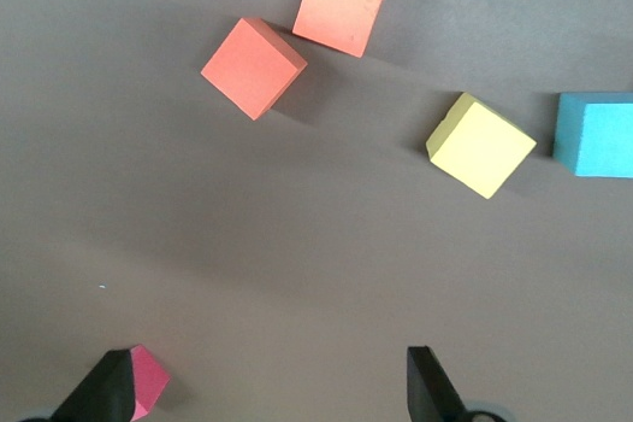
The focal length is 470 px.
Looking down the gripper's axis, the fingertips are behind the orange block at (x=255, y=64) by 24.2 centimeters.
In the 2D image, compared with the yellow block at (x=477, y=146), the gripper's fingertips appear lower.
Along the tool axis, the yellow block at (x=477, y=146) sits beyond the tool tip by 22.1 centimeters.
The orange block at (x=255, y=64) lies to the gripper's left.
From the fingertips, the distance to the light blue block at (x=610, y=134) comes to 33.3 centimeters.
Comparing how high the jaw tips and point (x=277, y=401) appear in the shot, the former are higher.
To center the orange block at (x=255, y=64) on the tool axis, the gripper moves 2.6 centimeters to the left and 13.2 centimeters up.
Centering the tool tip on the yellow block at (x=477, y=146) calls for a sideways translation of 15.5 centimeters to the right.
